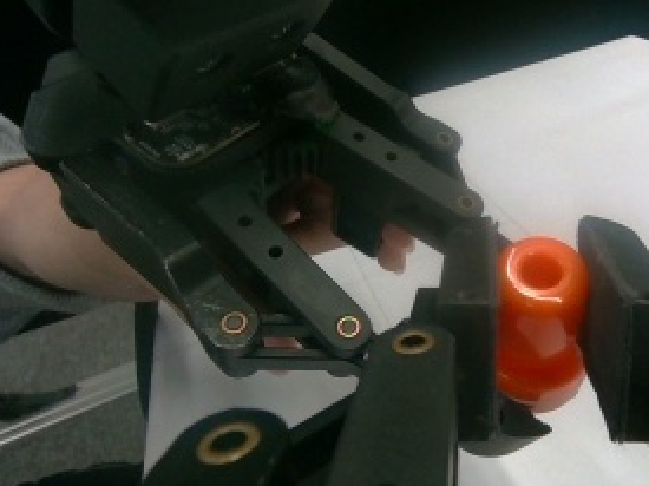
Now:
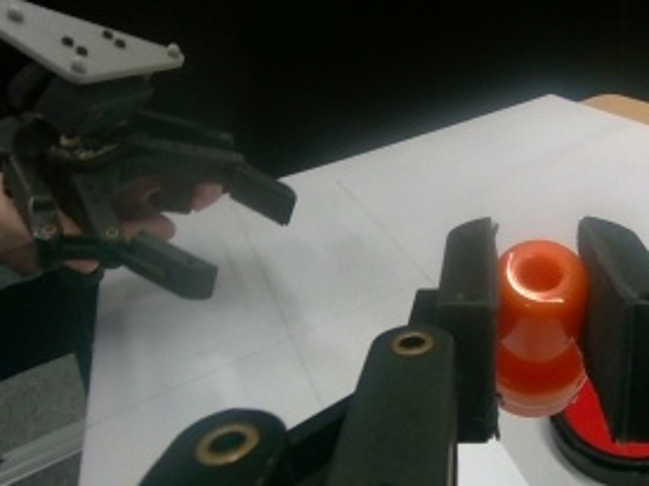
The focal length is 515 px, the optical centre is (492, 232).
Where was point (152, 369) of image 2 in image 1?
hidden
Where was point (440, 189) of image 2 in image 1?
[520, 129]
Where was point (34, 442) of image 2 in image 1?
[105, 373]
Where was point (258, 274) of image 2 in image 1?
hidden
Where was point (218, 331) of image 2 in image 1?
hidden
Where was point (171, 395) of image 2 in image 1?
hidden
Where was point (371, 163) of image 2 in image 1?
[442, 102]
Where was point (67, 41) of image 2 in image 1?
out of view
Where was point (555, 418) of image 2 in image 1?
out of view
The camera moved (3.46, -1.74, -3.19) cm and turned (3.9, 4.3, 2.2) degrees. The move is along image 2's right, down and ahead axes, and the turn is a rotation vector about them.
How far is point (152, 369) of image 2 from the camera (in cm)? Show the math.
In image 1: hidden, so can't triangulate
Depth by eye: about 29.6 cm
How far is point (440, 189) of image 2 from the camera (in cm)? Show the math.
In image 1: (520, 129)
Lens distortion: small
Corrected for the turn = (520, 129) rotated by (-3.9, -4.3, -2.2) degrees = (478, 165)
Parallax in x = 478 - 440 = 38 px
Pixels from centre = 478 - 492 = -14 px
Depth = (focal length * move right - pixels from centre * move ahead) / parallax = (515 * 3.46 - (-14) * (-3.19)) / 38 = (1781.9 - 44.66) / 38 = 1737.24 / 38 = 45.7 cm
